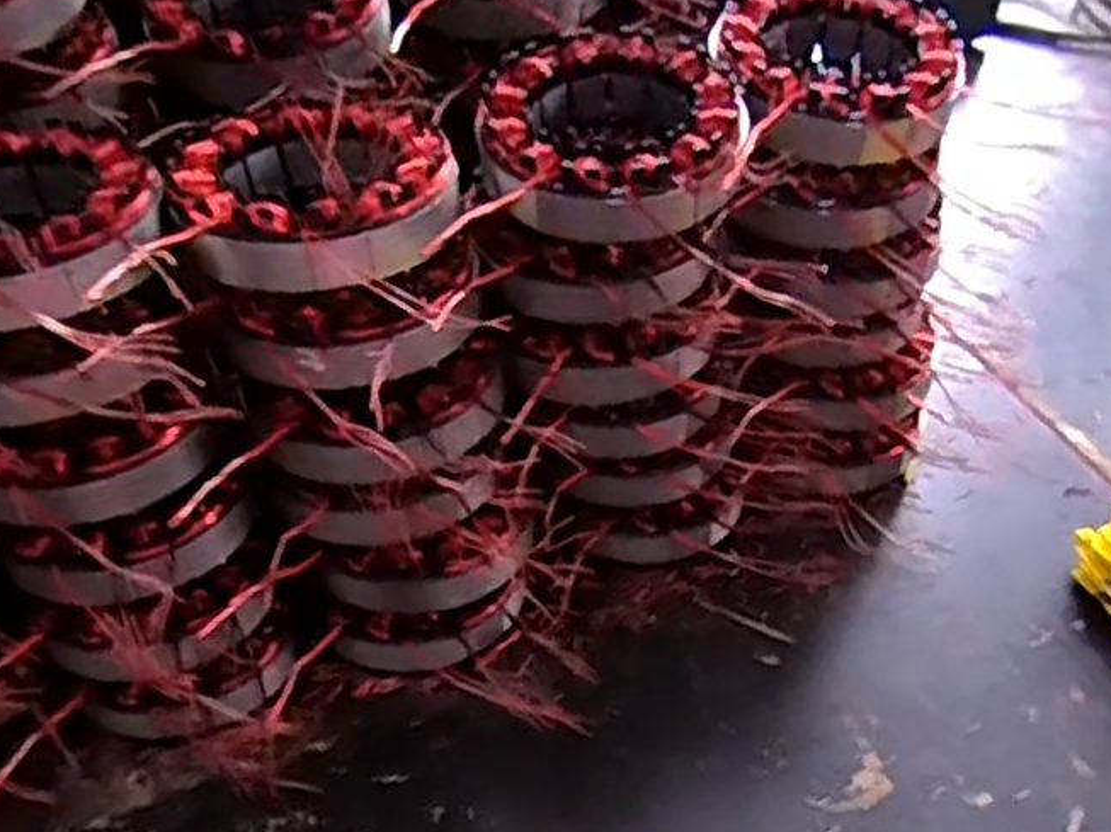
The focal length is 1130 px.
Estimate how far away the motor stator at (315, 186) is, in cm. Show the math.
Endpoints: (167, 194), (457, 166)
Real size ≈ 9.3 cm
Size in pixels = √((457 - 167)² + (194 - 166)²) = 291 px
Depth = focal length · real size / size in pixels = 1130 · 9.3 / 291 = 36.1 cm
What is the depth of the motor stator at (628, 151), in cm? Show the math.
Endpoints: (474, 131), (748, 131)
Real size ≈ 9.1 cm
Size in pixels = 748 - 474 = 274 px
Depth = focal length · real size / size in pixels = 1130 · 9.1 / 274 = 37.5 cm
